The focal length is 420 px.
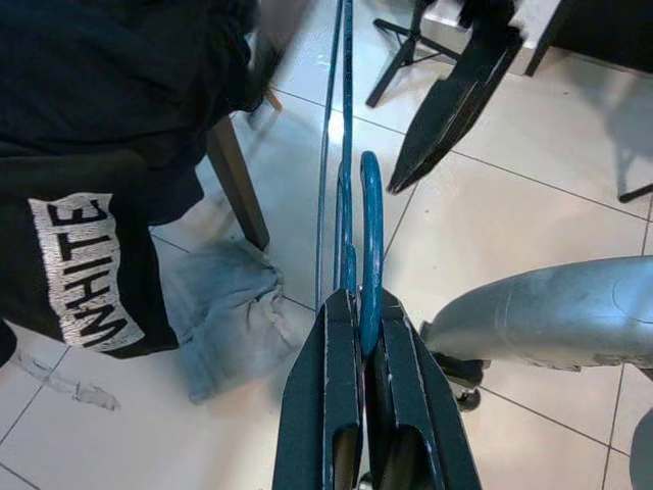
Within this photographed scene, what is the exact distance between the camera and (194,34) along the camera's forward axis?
0.324 m

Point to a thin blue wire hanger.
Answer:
(370, 234)

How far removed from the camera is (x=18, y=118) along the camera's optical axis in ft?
0.879

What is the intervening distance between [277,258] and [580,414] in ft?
2.327

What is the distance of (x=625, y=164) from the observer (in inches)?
42.07

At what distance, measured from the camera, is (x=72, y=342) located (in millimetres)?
326

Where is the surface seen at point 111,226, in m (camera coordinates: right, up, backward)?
(-0.166, 0.013, -0.318)

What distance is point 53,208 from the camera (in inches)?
11.07

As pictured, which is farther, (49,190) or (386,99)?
(386,99)

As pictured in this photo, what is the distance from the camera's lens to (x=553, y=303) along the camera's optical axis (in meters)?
0.351

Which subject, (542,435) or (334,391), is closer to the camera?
(334,391)

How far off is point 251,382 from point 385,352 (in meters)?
0.829

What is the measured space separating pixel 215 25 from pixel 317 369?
345 mm

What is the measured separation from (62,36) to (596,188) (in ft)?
3.736

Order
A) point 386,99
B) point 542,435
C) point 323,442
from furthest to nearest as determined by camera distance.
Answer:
1. point 386,99
2. point 542,435
3. point 323,442

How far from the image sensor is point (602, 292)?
32.2 centimetres

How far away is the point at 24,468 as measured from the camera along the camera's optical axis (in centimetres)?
80.6

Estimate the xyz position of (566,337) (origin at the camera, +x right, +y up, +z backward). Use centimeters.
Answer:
(19.6, -7.8, -34.4)
